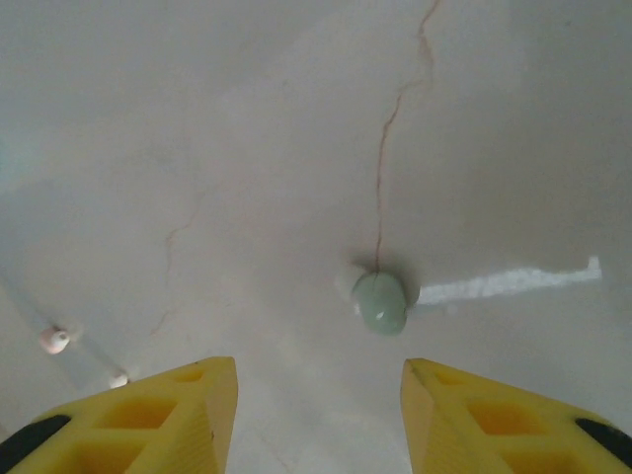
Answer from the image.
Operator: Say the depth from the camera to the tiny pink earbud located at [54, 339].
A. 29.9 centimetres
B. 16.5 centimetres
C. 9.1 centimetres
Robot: A
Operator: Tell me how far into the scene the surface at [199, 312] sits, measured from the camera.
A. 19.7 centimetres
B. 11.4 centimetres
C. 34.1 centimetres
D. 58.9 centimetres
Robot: A
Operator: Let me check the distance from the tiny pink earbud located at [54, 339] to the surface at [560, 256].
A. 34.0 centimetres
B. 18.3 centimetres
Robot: A
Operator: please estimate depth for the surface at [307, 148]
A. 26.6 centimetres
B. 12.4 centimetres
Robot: B
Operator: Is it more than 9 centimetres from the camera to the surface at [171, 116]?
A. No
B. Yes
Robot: B
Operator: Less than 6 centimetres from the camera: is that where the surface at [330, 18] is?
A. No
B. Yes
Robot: A
